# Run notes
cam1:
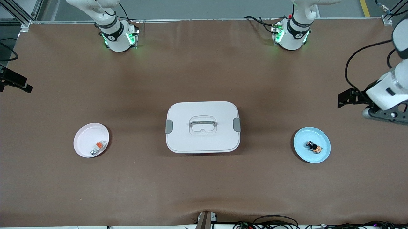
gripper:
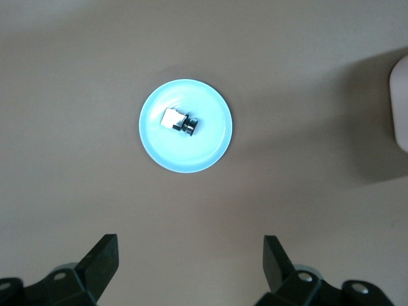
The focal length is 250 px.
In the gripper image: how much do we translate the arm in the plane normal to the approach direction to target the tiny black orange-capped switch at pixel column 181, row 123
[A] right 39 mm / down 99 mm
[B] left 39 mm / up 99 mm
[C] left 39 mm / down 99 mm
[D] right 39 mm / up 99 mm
B

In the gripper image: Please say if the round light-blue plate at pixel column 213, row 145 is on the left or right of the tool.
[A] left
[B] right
B

